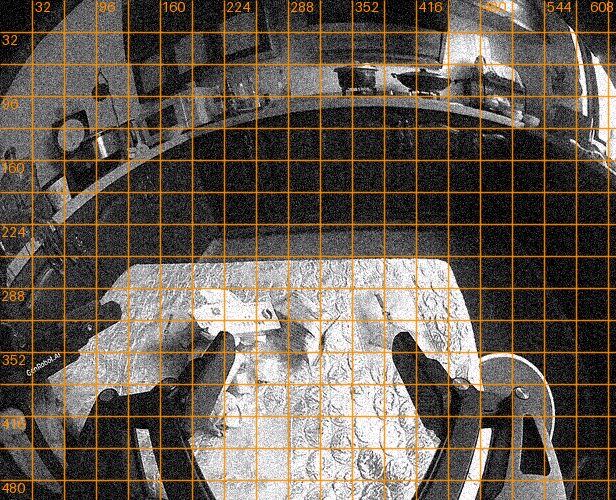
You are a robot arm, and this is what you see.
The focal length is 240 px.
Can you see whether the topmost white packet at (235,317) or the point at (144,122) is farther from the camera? The point at (144,122).
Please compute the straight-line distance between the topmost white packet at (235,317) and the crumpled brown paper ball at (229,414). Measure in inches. About 5.0 in.
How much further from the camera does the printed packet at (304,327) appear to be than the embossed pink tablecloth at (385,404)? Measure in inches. About 2.8 in.
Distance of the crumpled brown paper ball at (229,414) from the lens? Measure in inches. About 9.6 in.
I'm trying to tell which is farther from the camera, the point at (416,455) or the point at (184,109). The point at (184,109).
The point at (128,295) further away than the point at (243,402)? Yep.
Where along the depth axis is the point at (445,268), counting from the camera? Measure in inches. About 15.5 in.
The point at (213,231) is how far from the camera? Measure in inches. About 56.3 in.
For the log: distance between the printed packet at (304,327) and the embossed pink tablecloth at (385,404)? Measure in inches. About 5.8 in.
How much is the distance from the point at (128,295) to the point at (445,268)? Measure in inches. About 27.7 in.
